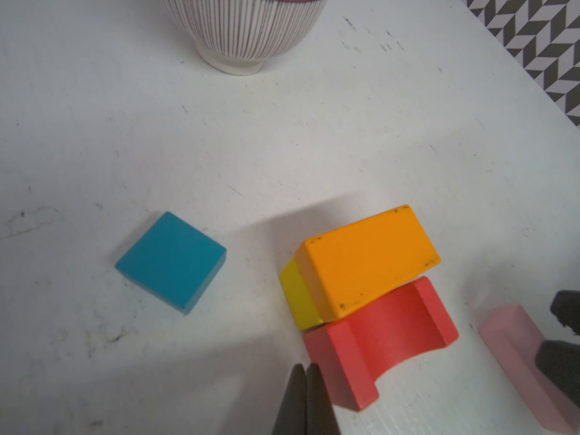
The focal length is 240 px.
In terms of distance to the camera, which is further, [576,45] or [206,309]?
[576,45]

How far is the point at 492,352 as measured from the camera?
13.6 cm

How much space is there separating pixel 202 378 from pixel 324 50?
25.5 cm

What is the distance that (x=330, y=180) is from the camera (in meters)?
0.163

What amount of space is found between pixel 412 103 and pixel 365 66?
56 millimetres

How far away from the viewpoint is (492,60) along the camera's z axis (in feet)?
1.169

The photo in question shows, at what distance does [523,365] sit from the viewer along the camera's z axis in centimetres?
12.4

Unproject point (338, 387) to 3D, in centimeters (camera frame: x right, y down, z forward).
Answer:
(1.9, 6.2, 8.9)

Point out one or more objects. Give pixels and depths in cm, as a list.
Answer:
- teal square [172,262]: 9.9 cm

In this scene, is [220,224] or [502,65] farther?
[502,65]

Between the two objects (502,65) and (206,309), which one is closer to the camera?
(206,309)

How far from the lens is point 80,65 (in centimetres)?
14.8

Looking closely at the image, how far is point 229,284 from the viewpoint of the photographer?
0.375ft

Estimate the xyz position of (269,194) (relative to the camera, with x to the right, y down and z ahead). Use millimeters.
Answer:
(-11, -11, 144)

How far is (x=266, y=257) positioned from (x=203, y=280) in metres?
0.036

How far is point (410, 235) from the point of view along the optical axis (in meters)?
0.104

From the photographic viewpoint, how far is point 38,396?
81mm

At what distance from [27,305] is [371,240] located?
0.132 metres
